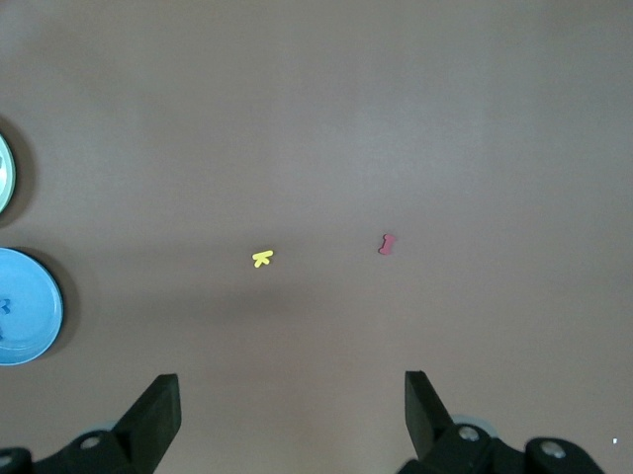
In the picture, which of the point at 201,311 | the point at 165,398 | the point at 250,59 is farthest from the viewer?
the point at 201,311

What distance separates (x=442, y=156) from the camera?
0.599 metres

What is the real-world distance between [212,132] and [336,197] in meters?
0.221

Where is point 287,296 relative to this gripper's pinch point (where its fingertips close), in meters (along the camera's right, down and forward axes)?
(-0.041, 0.036, 0.469)

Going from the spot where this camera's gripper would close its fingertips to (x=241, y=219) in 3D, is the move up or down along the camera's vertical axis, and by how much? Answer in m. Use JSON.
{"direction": "up", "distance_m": 0.090}

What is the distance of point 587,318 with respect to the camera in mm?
629

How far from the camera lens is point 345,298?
24.88 inches

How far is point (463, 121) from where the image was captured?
1.938 ft

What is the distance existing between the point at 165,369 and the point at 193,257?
0.674 feet

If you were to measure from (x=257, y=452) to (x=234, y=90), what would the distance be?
0.615 m

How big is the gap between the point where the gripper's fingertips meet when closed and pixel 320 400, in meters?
0.539

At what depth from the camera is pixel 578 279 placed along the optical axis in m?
0.620

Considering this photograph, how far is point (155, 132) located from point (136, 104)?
0.052 meters

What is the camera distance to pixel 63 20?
0.581 meters

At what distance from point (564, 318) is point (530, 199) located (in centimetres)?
20.8

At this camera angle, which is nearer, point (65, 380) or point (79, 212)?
point (79, 212)

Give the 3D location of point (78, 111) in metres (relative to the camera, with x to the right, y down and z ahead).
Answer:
(-0.379, -0.202, 0.599)

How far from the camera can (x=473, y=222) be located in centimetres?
61.2

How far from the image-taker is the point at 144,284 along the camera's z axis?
0.634m

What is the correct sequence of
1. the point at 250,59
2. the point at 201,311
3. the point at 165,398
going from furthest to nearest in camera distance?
the point at 201,311 → the point at 250,59 → the point at 165,398

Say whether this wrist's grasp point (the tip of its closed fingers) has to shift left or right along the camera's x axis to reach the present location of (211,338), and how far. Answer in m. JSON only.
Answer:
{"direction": "left", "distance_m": 0.171}

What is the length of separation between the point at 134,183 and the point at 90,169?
0.241 ft

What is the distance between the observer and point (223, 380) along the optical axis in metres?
0.655

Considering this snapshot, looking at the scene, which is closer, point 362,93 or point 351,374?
point 362,93

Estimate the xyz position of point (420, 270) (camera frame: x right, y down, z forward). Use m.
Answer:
(0.166, 0.051, 0.624)

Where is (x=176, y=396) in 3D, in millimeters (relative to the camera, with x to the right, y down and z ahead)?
(-55, 62, 148)
